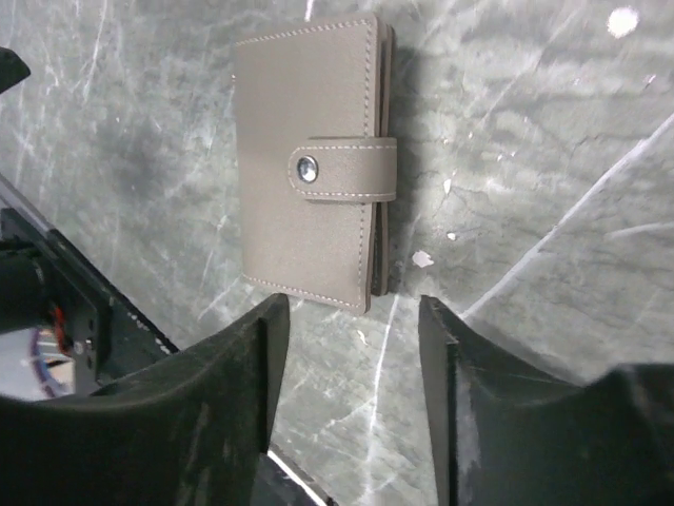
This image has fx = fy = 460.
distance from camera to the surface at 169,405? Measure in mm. About 67 mm from the camera.
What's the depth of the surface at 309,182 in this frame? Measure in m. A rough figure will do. Close to 0.17 m.
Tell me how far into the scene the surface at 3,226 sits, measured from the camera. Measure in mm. Somewhere near 452 mm.
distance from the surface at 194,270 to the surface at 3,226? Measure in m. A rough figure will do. My estimate is 0.30 m.
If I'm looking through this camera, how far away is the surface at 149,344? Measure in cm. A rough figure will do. It's 32 cm away.
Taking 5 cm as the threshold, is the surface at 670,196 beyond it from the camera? Yes.
